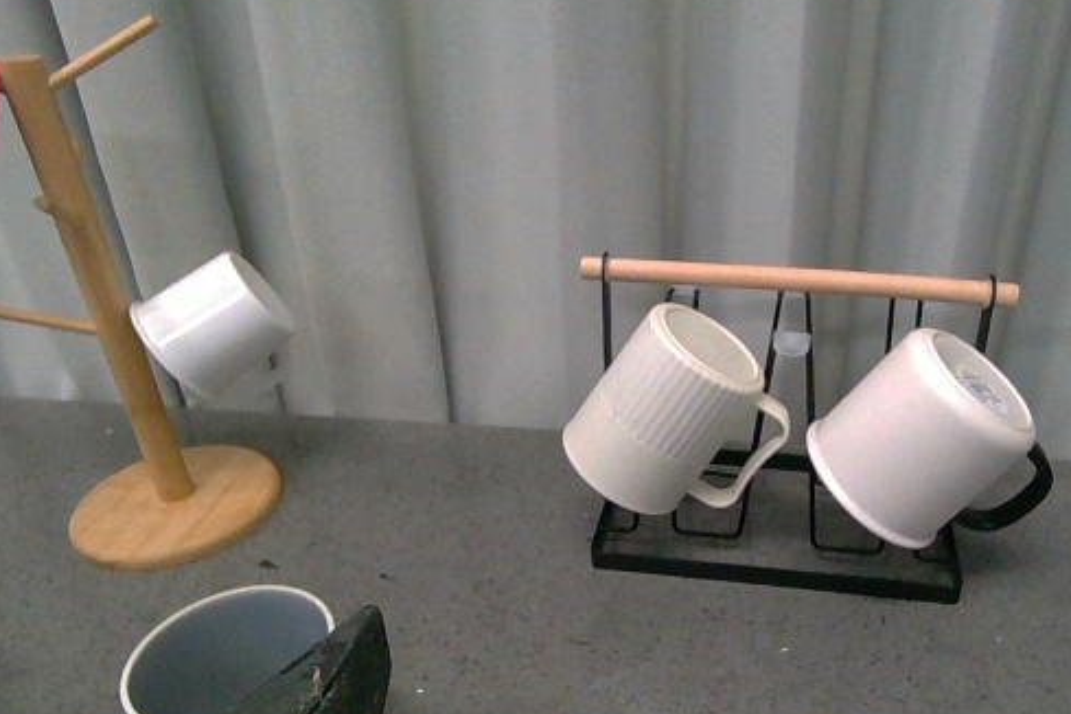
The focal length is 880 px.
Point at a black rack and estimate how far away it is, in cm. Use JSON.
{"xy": [785, 537], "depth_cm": 56.9}
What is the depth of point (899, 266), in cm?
62.4
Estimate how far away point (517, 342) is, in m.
0.670
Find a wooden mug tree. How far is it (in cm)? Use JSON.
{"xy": [178, 504], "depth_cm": 58.8}
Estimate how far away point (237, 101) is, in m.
0.599
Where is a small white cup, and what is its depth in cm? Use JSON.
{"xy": [680, 390], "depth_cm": 45.7}
